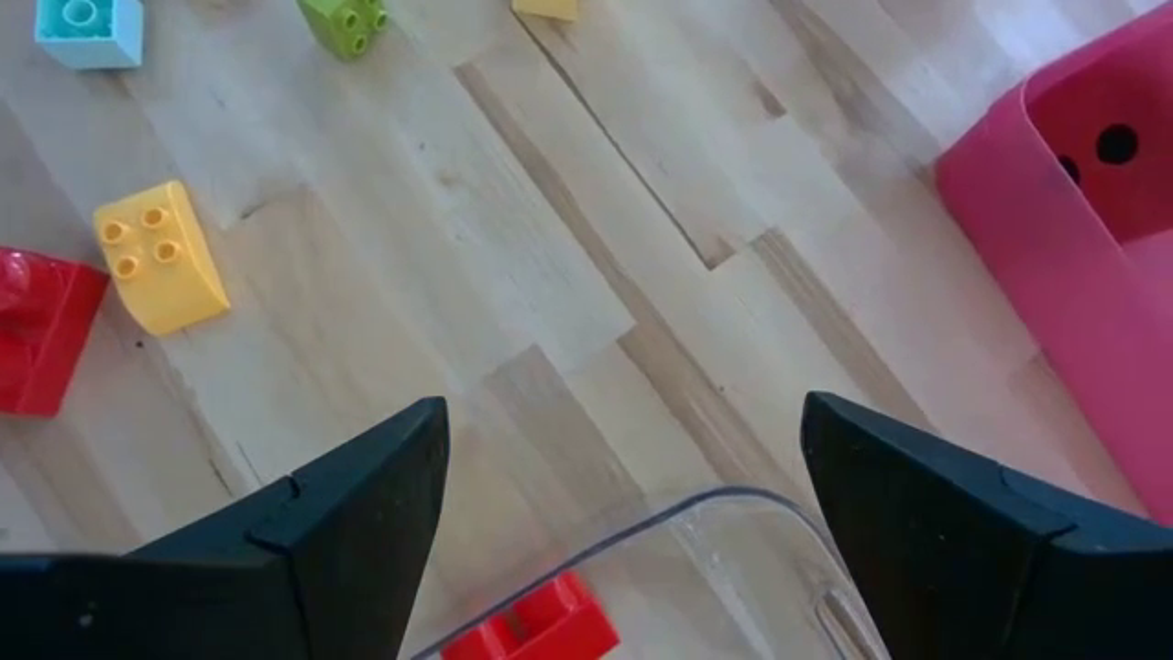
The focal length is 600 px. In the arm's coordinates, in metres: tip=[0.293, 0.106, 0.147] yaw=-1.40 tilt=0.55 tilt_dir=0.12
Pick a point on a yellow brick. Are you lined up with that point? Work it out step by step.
Yellow brick: at (149, 230)
Spot straight below the gripper: (597, 439)
Gap right in the image ≈ -0.187 m
Gap up in the image ≈ 0.083 m
Image right, in the arm's axes = (cos(yaw), sin(yaw)) = (cos(-1.40), sin(-1.40)) = (0.170, -0.985)
Image up, in the arm's axes = (-sin(yaw), cos(yaw)) = (0.985, 0.170)
Move = gap right × image right + gap up × image up = -0.187 × (0.170, -0.985) + 0.083 × (0.985, 0.170) = (0.050, 0.198) m
Target = tip + move = (0.293, 0.106) + (0.050, 0.198) = (0.343, 0.304) m
Length of the move = √(0.050² + 0.198²) = 0.204 m
Lined up (within 0.02 m)? 0.204 ≥ 0.02, so no
